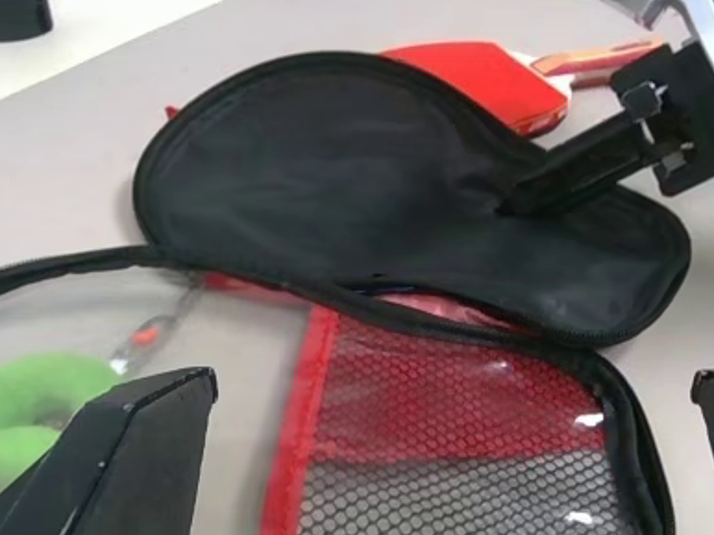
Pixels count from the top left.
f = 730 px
> the depth at the point at x=110, y=334, in cm? Number only.
30.5
> the depth at the point at x=150, y=404, in cm? Number only.
8.1
> the depth at the point at x=583, y=236, in cm? Number only.
34.8
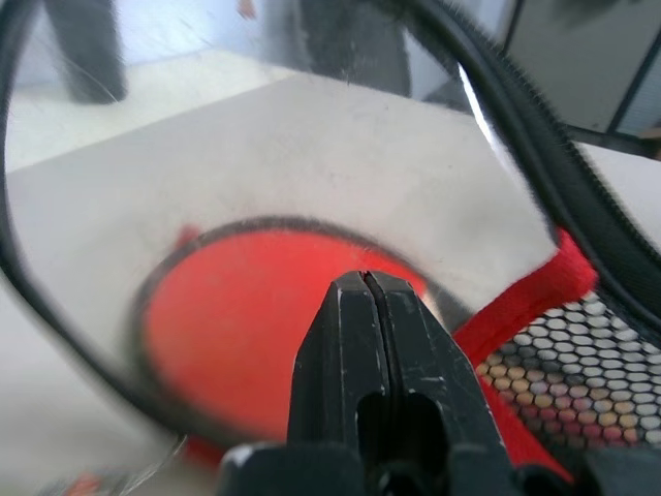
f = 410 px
> the depth at the point at x=308, y=228, in cm? Number only.
26.5
> the depth at the point at x=352, y=340, in cm? Number only.
6.6
> the depth at the point at x=273, y=223, in cm? Number only.
26.5
